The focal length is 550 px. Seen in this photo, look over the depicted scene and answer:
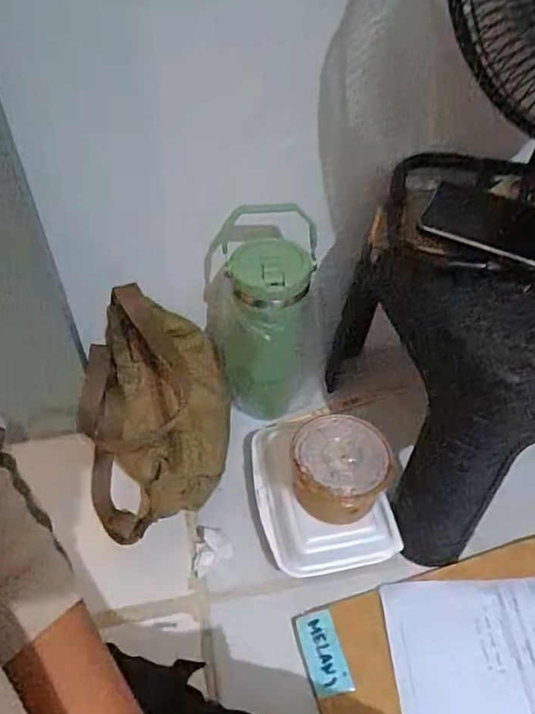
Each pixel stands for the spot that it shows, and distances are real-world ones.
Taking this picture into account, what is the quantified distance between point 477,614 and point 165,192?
0.581 metres

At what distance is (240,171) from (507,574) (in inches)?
21.13

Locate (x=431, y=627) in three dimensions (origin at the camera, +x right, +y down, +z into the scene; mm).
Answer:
(166, 274, 557)

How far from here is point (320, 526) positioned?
1.890 ft

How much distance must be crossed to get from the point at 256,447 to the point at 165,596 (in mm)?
189

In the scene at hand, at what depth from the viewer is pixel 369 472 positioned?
0.546m

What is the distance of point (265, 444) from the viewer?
647mm

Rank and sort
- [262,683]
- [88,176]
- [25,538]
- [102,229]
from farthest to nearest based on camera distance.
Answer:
[102,229], [88,176], [262,683], [25,538]

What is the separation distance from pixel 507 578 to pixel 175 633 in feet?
1.171

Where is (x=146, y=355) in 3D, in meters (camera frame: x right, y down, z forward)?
(-0.147, -0.002, 0.674)

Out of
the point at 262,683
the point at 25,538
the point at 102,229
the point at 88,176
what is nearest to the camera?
the point at 25,538

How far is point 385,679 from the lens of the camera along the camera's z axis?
52.6 centimetres

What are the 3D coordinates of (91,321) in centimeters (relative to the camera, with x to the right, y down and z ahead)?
(-29.6, -5.9, 93.2)

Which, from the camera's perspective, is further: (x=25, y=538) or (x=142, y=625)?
(x=142, y=625)

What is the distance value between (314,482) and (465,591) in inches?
8.21

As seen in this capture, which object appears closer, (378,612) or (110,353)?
(378,612)

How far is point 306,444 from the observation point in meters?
0.564

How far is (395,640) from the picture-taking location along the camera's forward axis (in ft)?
1.801

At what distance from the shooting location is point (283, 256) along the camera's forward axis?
0.594 meters

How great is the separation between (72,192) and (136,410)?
11.07 inches

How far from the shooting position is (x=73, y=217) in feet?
2.435

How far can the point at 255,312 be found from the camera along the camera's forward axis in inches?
23.36

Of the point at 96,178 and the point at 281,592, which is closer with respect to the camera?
the point at 281,592
